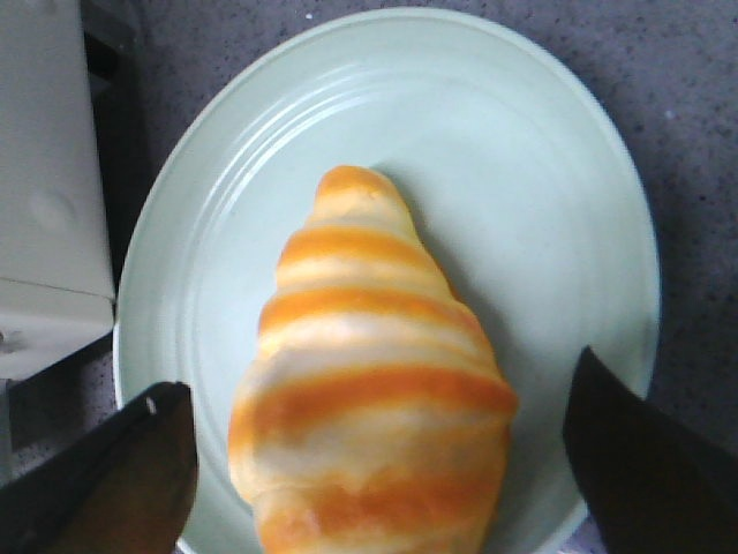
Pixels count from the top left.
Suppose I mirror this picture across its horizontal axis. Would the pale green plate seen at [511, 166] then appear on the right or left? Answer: Right.
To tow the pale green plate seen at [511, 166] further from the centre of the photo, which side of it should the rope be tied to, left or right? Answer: Right.
